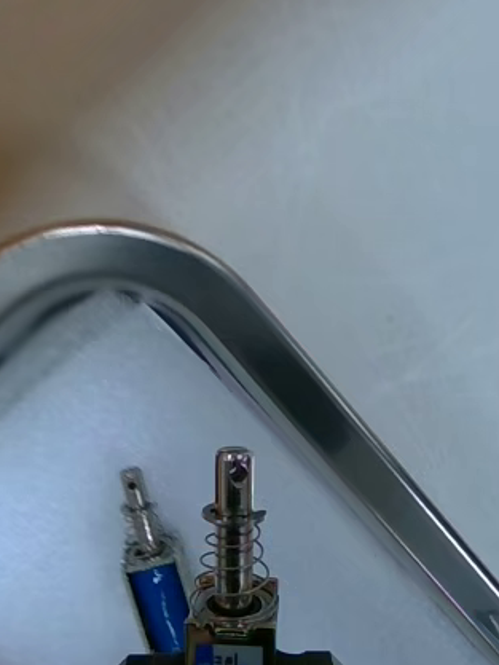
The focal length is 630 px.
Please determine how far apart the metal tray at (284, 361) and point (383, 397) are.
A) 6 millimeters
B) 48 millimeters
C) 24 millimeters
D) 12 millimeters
B
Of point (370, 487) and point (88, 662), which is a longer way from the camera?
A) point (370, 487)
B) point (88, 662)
B
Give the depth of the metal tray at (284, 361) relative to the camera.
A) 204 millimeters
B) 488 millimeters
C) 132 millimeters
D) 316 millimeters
C
